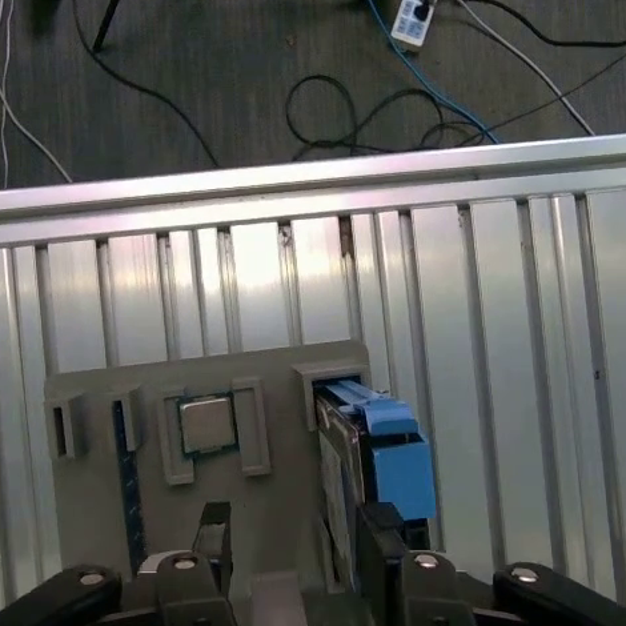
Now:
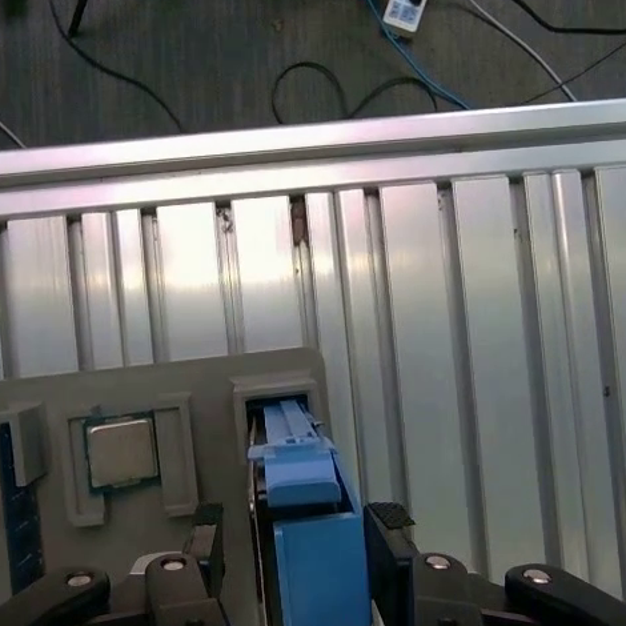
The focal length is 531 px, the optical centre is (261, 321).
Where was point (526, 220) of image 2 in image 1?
[530, 235]
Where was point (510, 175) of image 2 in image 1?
[517, 198]
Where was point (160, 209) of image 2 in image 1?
[233, 228]
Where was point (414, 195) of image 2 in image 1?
[439, 215]
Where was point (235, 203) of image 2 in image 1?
[293, 222]
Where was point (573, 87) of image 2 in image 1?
[572, 99]
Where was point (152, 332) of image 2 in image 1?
[227, 328]
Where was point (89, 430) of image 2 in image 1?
[182, 407]
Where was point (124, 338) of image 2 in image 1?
[204, 334]
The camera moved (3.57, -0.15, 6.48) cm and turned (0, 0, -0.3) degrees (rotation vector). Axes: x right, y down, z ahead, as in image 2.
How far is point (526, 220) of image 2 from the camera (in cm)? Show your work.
Same point in image 1: (530, 235)
Lens distortion: small
With the camera's turn undone = (530, 235) rotated by (0, 0, 0.3) degrees = (530, 236)
Parallax in y = 236 - 220 = 16 px
Pixels from centre = 236 - 321 = -85 px
Depth = (focal length × move down - pixels from centre × move ahead) / parallax = (531 × (-0.15) - (-85) × 6.48) / 16 = (-79.65 - (-550.8)) / 16 = 471.15 / 16 = 29.4 cm
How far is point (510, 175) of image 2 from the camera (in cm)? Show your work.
Same point in image 1: (517, 198)
Lens distortion: small
With the camera's turn undone = (517, 198) rotated by (0, 0, 0.3) degrees = (518, 199)
Parallax in y = 199 - 175 = 24 px
Pixels from centre = 199 - 321 = -122 px
Depth = (focal length × move down - pixels from centre × move ahead) / parallax = (531 × (-0.15) - (-122) × 6.48) / 24 = (-79.65 - (-790.56)) / 24 = 710.91 / 24 = 29.6 cm
